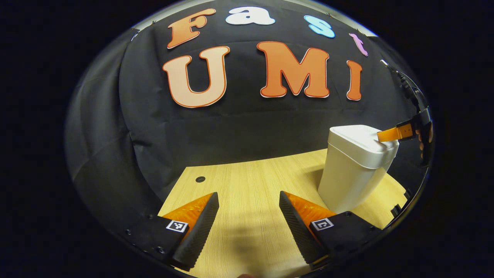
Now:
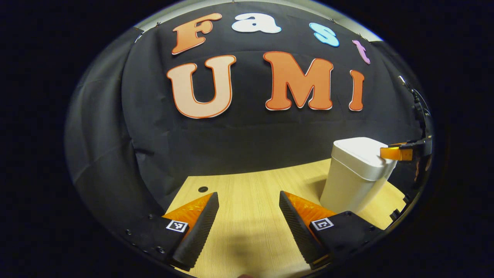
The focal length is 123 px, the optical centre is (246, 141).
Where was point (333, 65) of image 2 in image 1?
[329, 54]
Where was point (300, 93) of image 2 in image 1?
[295, 80]
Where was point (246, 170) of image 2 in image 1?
[243, 159]
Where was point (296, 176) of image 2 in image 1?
[294, 165]
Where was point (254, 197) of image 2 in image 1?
[251, 186]
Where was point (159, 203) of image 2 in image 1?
[157, 195]
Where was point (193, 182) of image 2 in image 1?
[190, 172]
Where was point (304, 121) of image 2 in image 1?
[301, 109]
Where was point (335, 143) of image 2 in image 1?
[331, 129]
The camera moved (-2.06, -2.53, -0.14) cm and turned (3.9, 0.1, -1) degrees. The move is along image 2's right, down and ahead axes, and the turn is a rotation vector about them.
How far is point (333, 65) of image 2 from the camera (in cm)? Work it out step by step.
In image 1: (329, 54)
Lens distortion: too large to triangulate
Depth: about 43.6 cm
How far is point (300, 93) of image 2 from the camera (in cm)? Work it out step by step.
In image 1: (295, 80)
Lens distortion: too large to triangulate
Depth: about 51.6 cm
